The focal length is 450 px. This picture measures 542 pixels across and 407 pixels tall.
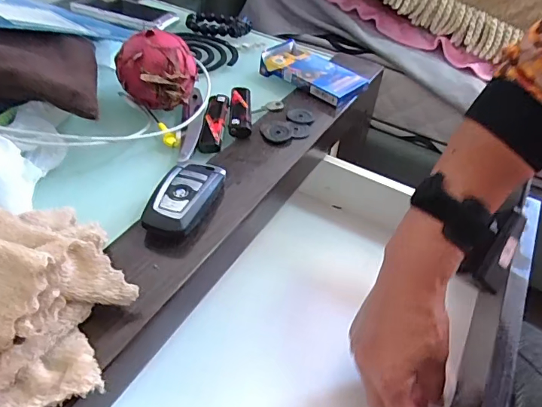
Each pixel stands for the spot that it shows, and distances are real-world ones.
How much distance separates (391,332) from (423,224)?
0.09 m

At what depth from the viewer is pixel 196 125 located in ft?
1.30

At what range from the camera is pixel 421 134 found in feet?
2.30

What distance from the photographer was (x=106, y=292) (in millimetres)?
252

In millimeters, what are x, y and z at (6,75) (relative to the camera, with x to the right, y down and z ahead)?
(-176, -85, 303)

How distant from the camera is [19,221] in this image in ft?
0.89

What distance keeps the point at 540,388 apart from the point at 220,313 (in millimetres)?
386

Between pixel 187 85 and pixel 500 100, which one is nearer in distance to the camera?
pixel 500 100

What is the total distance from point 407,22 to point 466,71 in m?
0.12

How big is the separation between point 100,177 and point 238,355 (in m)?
0.20

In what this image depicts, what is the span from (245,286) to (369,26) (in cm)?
46.2

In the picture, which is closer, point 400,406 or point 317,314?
point 400,406

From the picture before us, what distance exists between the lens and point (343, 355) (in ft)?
1.43

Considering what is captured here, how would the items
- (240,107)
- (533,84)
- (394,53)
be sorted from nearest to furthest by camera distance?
(533,84)
(240,107)
(394,53)

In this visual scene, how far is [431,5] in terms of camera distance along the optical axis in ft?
2.13

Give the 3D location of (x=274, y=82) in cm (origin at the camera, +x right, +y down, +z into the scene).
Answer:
(0.4, -13.1, 48.6)

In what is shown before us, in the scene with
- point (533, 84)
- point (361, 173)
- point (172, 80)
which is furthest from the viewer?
point (361, 173)

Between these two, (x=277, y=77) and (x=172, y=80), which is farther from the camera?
(x=277, y=77)

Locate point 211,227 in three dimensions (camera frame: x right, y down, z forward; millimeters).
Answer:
(-41, 17, 318)

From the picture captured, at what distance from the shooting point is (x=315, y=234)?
0.54 metres

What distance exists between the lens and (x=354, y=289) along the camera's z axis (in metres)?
0.49

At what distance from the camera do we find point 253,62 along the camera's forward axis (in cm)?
51.4

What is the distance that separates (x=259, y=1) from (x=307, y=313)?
50.7 cm
